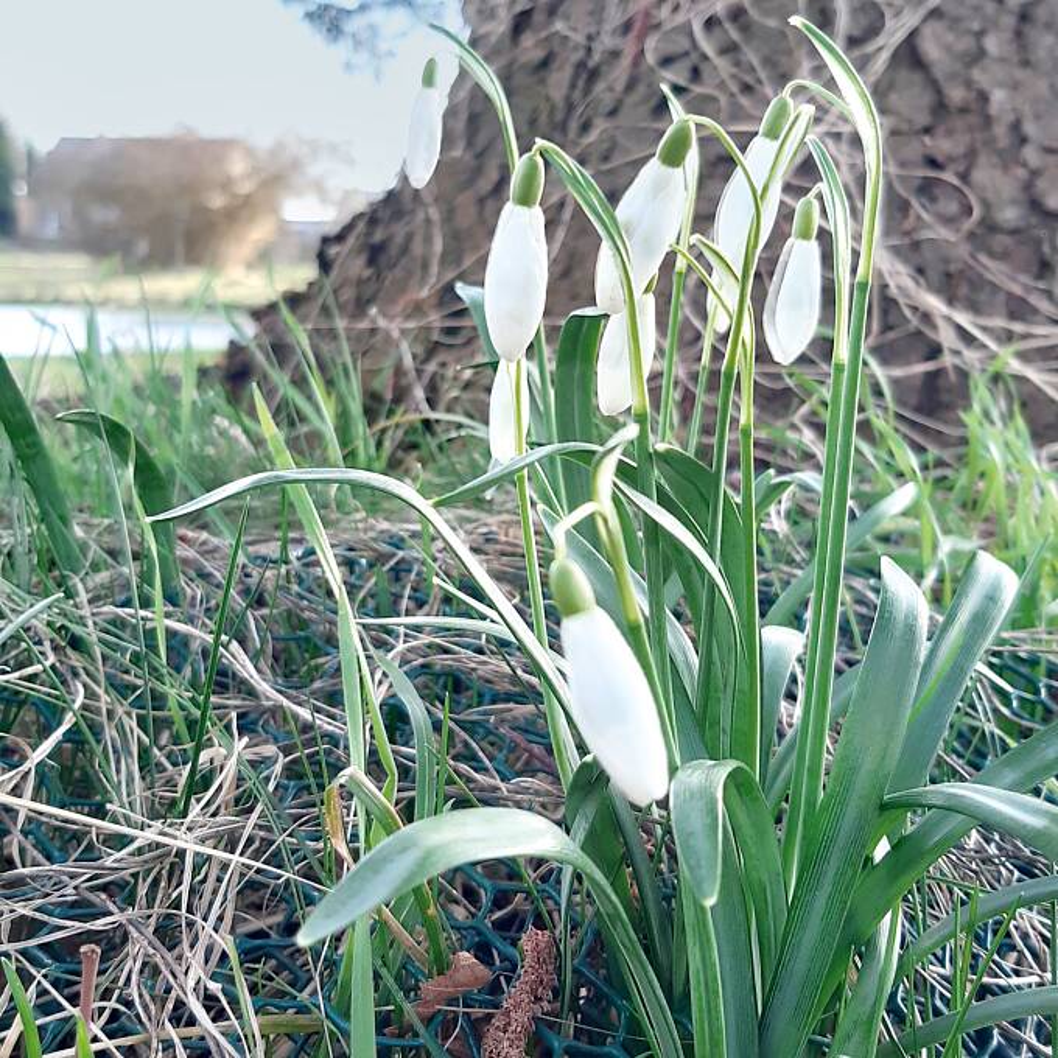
| the white flower seen at (742, 206) camera distance | 0.25 metres |
| the white flower seen at (742, 206) overall length | 0.03 metres |
| the snowdrop flower seen at (610, 690) overall length | 0.03 metres |
